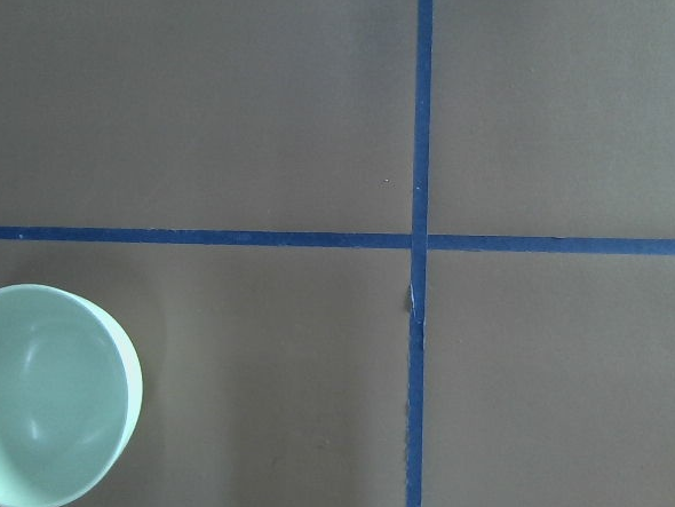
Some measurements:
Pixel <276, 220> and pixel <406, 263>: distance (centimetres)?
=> About 9.4 centimetres apart.
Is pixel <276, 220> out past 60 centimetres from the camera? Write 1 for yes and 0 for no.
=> 0
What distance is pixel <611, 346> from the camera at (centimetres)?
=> About 33.7 centimetres.
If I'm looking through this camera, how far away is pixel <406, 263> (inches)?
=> It's 13.9 inches away.
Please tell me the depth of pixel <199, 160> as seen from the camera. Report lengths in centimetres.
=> The depth is 37.4 centimetres.
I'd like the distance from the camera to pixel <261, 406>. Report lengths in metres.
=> About 0.360 metres.
